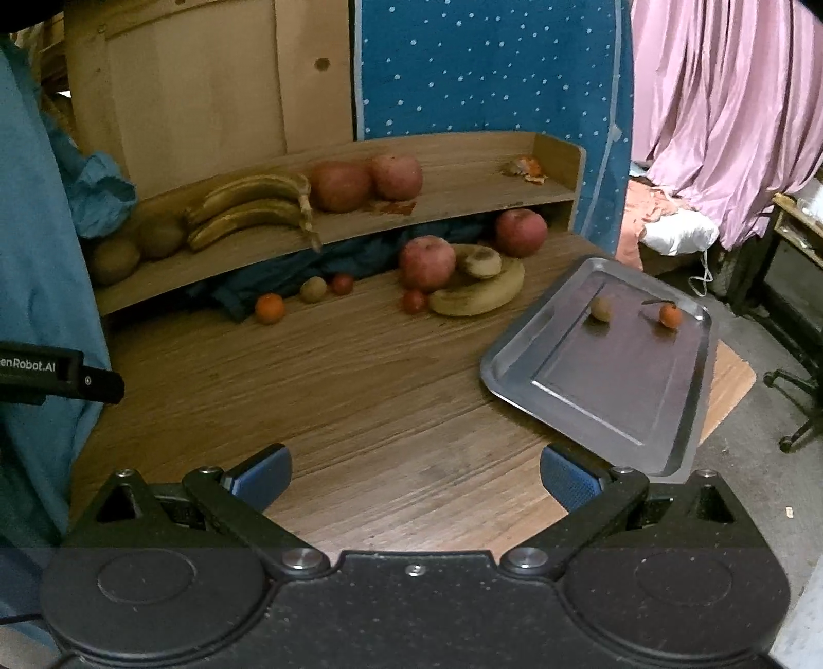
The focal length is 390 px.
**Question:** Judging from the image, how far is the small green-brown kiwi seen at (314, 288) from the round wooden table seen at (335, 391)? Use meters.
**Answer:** Roughly 0.136 meters in a straight line.

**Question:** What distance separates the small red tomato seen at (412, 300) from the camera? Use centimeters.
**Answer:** About 38.7 centimeters from the camera.

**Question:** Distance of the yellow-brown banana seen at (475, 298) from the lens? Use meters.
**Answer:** 0.374 meters or so.

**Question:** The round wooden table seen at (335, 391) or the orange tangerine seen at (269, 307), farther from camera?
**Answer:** That's the orange tangerine.

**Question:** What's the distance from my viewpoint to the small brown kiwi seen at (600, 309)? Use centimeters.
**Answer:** The small brown kiwi seen at (600, 309) sits about 37.8 centimeters away.

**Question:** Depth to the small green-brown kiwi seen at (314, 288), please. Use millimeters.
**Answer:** It's 401 millimeters away.

